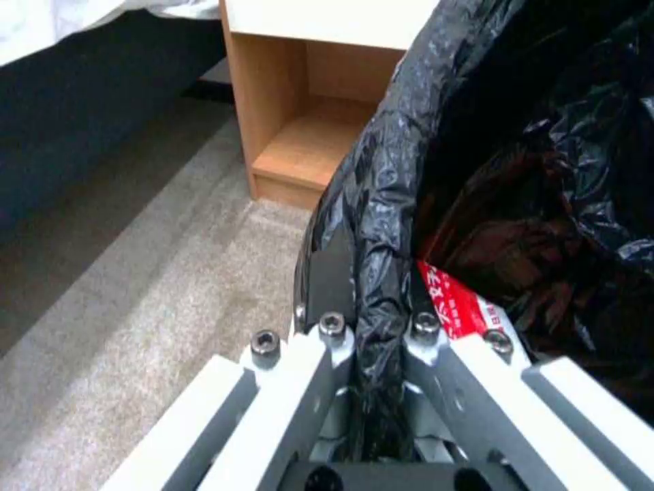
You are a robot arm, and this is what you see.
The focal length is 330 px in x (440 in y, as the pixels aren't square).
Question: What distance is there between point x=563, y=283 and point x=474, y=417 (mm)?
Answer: Roughly 183 millimeters.

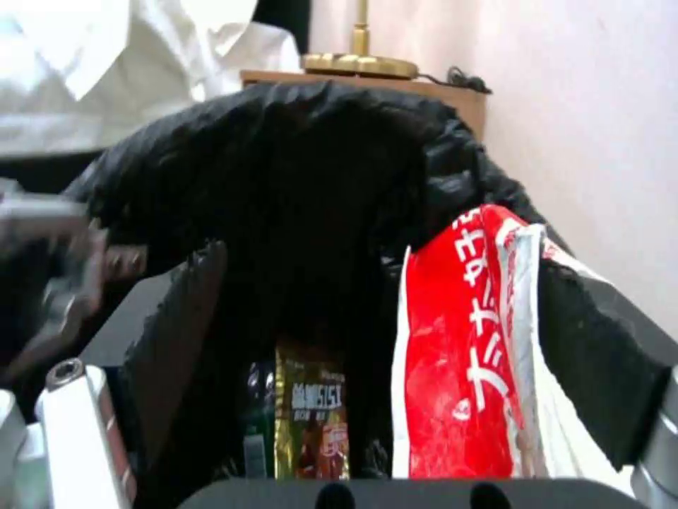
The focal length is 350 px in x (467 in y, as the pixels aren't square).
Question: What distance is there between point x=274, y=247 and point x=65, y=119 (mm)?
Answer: Roughly 439 millimeters.

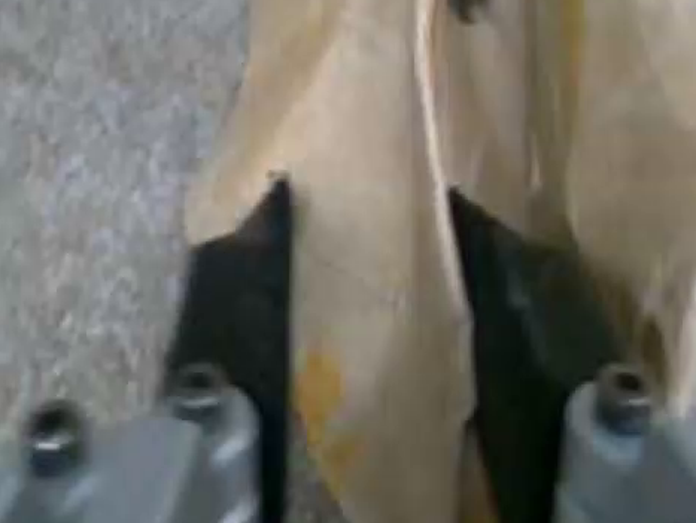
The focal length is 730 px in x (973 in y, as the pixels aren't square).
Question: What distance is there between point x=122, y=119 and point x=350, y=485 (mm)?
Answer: Roughly 80 millimeters.

